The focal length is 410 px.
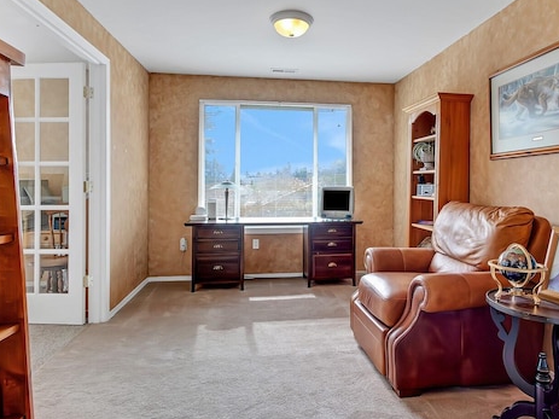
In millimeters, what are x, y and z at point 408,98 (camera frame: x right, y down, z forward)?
(1527, -1309, 4655)

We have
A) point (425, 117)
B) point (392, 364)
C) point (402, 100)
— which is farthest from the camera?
point (402, 100)

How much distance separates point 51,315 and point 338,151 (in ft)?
11.4

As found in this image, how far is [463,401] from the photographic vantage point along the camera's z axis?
81.6 inches

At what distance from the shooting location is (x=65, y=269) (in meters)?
3.52

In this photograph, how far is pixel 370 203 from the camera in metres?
5.13

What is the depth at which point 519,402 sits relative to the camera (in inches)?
70.9

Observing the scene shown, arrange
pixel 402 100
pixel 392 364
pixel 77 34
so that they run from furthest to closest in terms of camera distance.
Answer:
pixel 402 100, pixel 77 34, pixel 392 364

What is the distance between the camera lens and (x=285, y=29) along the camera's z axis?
10.4ft

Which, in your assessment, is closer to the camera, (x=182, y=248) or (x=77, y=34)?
(x=77, y=34)

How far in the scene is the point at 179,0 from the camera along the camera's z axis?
116 inches

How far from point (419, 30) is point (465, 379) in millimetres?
2733

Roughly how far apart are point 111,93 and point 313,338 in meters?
2.69

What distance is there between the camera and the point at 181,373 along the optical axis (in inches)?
99.4

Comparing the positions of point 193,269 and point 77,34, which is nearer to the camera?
point 77,34

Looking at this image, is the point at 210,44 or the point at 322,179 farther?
the point at 322,179

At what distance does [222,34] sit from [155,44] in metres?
0.73

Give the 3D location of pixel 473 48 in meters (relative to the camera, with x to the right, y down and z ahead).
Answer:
(1.62, -1.34, 3.24)

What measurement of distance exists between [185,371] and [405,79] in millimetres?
3984

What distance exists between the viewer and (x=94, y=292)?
11.6 ft

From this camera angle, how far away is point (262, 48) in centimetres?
393

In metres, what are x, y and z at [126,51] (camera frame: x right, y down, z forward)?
(-1.48, -1.54, 4.08)

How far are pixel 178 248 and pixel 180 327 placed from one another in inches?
69.4
